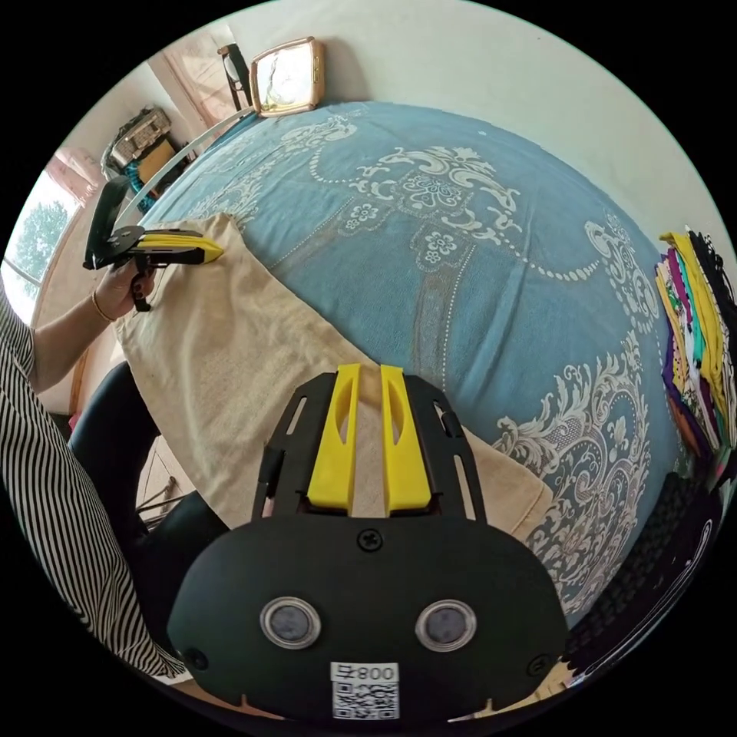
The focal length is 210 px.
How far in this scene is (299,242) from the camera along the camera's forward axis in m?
0.22

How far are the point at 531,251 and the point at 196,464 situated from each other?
1.455 ft

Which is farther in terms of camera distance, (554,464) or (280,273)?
(280,273)

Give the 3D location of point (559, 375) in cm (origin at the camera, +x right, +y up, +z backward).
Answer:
(18.7, 0.1, -16.3)

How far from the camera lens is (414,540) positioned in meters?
0.04

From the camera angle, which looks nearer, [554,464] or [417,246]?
[554,464]

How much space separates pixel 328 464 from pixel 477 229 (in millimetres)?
284

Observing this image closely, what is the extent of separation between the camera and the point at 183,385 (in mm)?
189

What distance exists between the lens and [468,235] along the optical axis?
20.2 cm

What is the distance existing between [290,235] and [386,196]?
0.13 metres

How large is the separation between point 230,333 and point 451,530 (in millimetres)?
240

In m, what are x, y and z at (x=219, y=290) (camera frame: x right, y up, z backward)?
(-0.178, 0.103, -0.209)

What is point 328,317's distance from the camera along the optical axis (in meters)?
0.20

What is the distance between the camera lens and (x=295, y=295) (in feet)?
0.68

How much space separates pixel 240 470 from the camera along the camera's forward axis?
0.549 feet

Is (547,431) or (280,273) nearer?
(547,431)

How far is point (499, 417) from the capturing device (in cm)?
16.5

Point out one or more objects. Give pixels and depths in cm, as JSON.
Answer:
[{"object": "pants", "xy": [230, 346], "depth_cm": 19.3}]
